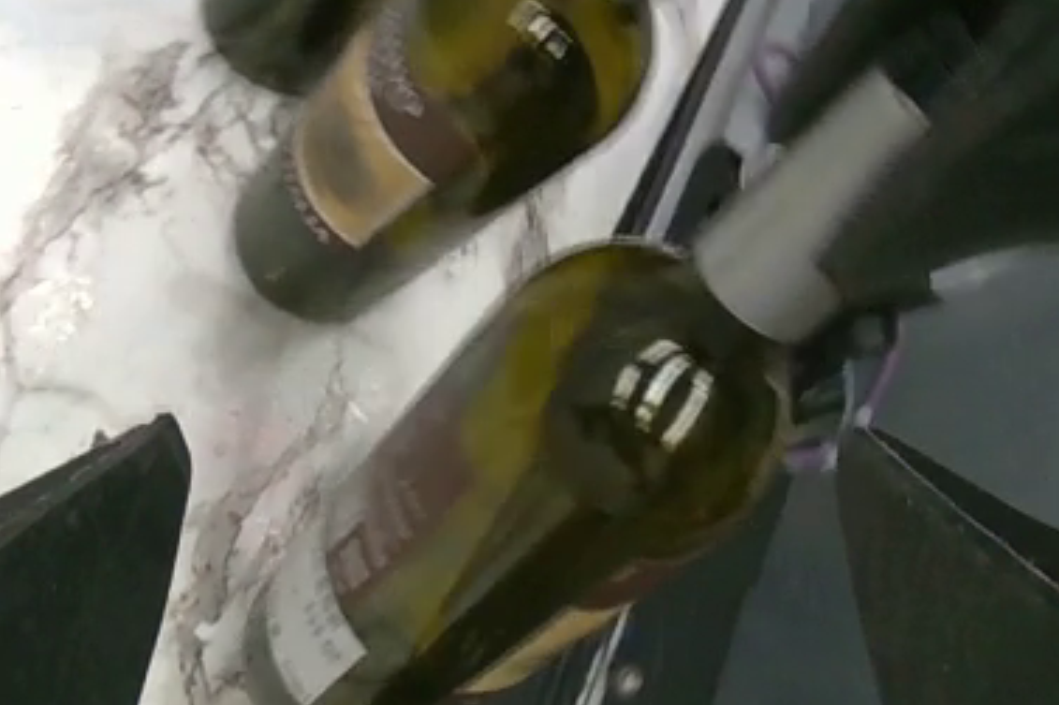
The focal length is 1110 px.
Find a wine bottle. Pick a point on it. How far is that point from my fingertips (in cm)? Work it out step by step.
Where the fingertips would meet: pixel (509, 454), depth ≈ 14.9 cm
Wine bottle: pixel (596, 433), depth ≈ 22.2 cm
Ahead = object depth - fingertip depth = 22.2 - 14.9 = 7.3 cm
Right of the fingertips ≈ 1.4 cm
Down from the fingertips ≈ 0.5 cm
Distance = √(ahead² + right² + down²) = √(7.3² + 1.4² + 0.5²) = 7.4 cm
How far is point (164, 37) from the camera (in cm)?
44.8
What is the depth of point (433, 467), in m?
0.253
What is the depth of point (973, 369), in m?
0.658
